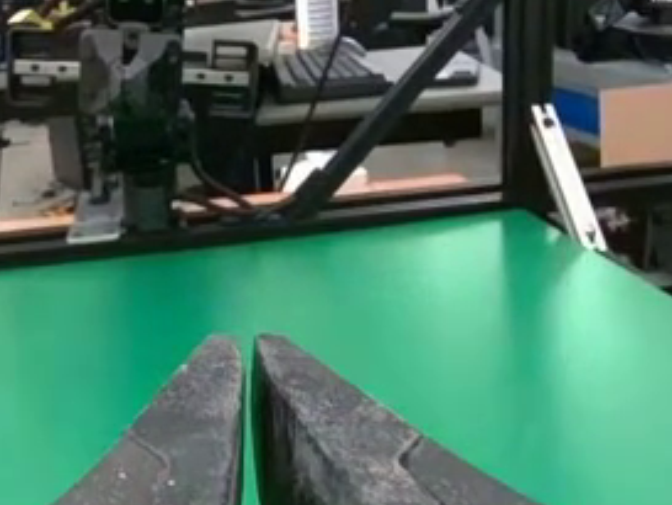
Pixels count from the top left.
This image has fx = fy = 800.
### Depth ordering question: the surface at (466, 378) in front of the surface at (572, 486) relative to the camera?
No.

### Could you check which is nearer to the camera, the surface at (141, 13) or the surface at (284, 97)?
Looks like the surface at (141, 13).

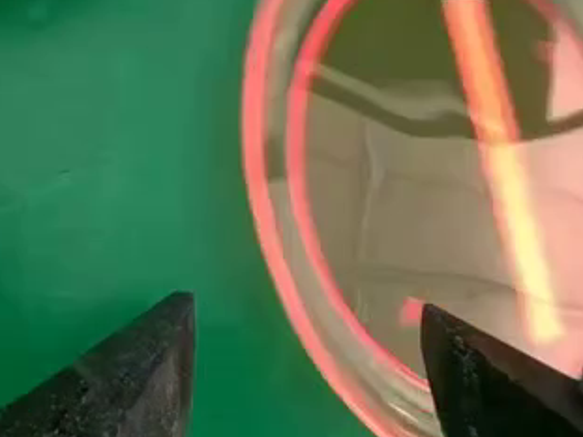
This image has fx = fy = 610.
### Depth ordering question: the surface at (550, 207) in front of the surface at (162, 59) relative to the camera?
No.

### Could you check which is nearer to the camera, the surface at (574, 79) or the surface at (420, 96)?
Looks like the surface at (420, 96).

